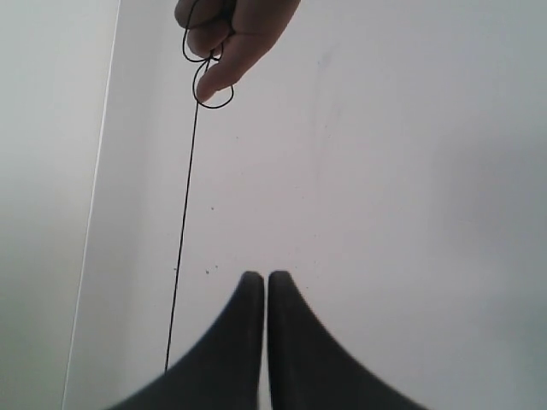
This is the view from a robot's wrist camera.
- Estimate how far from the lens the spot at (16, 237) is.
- 96.6 cm
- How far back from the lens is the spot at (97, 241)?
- 106.3 cm
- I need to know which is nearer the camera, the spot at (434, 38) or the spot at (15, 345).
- The spot at (434, 38)
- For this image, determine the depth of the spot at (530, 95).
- 62.3 cm
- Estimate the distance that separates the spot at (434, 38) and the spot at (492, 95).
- 14.3 cm
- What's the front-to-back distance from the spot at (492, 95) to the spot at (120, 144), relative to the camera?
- 42.5 cm
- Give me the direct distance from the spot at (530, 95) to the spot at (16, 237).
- 104.8 cm
